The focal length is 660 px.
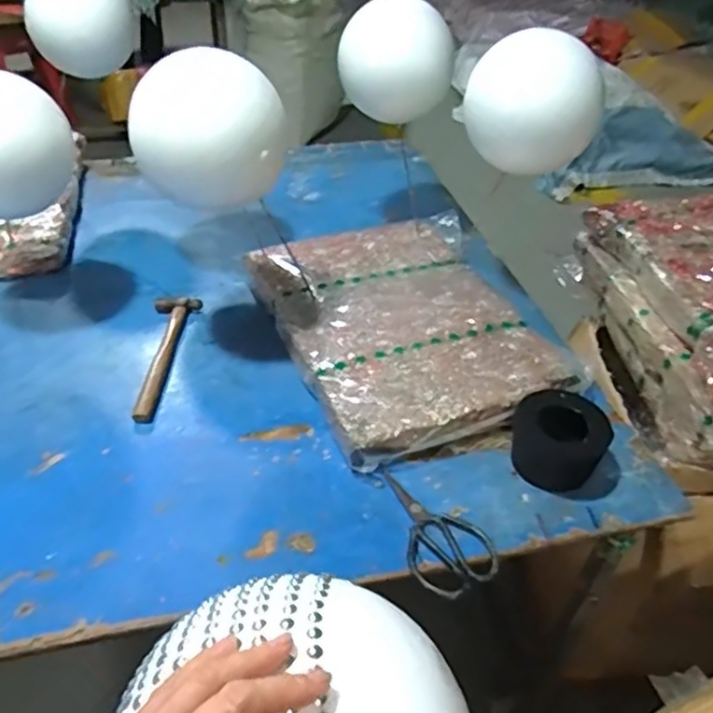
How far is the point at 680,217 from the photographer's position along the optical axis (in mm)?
1173

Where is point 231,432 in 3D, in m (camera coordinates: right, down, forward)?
(-0.170, 0.104, 0.896)

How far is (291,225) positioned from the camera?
1.34 meters

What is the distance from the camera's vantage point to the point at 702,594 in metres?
1.25

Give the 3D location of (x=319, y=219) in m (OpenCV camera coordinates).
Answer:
(-0.078, -0.290, 1.397)

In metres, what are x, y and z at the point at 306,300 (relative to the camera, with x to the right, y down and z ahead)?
(-0.081, -0.091, 1.065)

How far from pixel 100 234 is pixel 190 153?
0.61 m

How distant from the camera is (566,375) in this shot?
93.8 cm

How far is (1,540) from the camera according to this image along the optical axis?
757mm

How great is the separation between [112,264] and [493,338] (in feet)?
2.38

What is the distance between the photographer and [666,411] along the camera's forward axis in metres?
0.97

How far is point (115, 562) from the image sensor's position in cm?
73.9

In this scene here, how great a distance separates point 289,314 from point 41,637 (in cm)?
55.7

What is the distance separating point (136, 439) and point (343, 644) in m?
0.64

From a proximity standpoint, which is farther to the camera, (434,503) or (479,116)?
(479,116)

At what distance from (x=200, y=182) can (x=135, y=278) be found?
44.1cm

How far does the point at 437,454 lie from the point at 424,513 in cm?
11.9

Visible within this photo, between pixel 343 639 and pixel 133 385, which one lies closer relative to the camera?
pixel 343 639

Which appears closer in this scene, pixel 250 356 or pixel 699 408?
pixel 699 408

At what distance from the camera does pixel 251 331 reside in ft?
3.51

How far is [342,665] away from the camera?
0.31m

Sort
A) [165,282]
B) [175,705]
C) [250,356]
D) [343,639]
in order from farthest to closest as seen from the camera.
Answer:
1. [165,282]
2. [250,356]
3. [343,639]
4. [175,705]

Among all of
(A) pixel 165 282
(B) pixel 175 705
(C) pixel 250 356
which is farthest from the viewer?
(A) pixel 165 282
